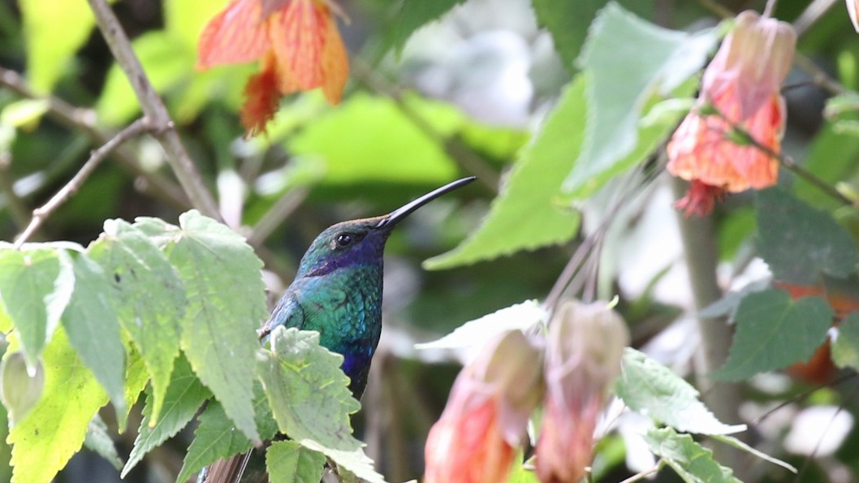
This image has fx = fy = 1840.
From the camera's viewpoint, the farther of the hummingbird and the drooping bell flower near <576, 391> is the hummingbird.
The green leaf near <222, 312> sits 41.0 cm from the camera.
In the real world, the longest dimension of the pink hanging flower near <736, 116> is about 5.2 cm.
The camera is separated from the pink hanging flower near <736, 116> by 45.7 cm.
